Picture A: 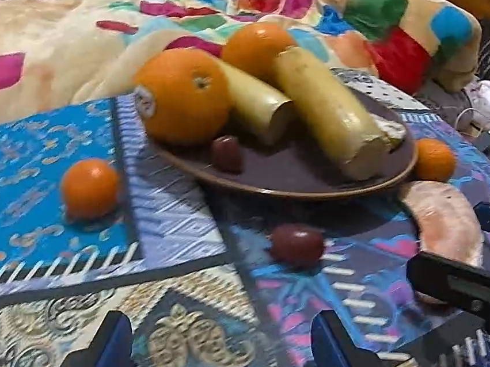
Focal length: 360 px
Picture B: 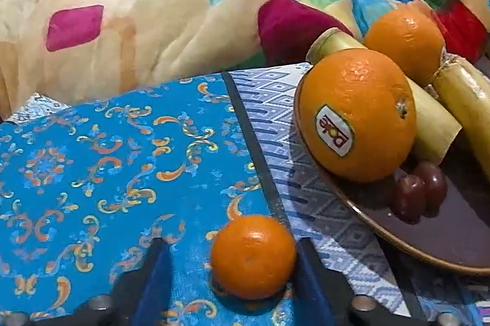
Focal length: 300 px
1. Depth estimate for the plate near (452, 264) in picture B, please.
97 millimeters
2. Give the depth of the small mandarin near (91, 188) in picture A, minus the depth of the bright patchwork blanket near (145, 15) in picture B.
-195 millimeters
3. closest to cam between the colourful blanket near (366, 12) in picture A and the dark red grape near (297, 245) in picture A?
the dark red grape
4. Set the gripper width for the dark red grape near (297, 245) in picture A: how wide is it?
26 millimeters
